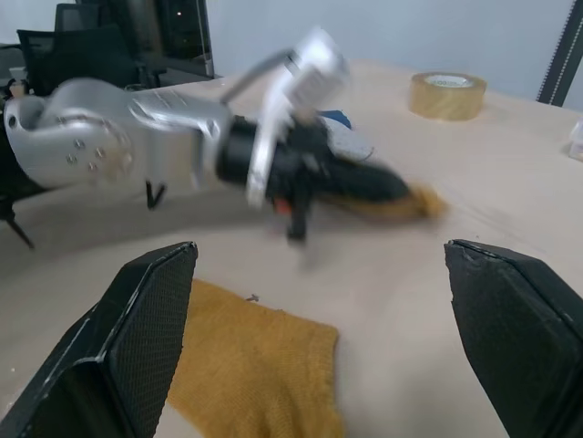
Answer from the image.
does the spot at pixel x=334, y=60 exceed 110 millimetres in distance from the camera
Write 1 for yes and 0 for no.

1

Quick one: depth of the spot at pixel x=311, y=196 in millimetres? Reply in plain English.

The depth at the spot at pixel x=311, y=196 is 255 millimetres.

I need the actual distance from the spot at pixel x=158, y=252 to the spot at pixel x=522, y=391, not the on-screen one. [millimetres] Reply in plain English.

The actual distance between the spot at pixel x=158, y=252 and the spot at pixel x=522, y=391 is close to 83 millimetres.

I need to know which of the spot at pixel x=522, y=391 and the spot at pixel x=337, y=255 is farther from the camera. Reply in plain English.

Of the two, the spot at pixel x=522, y=391 and the spot at pixel x=337, y=255, the farther is the spot at pixel x=337, y=255.

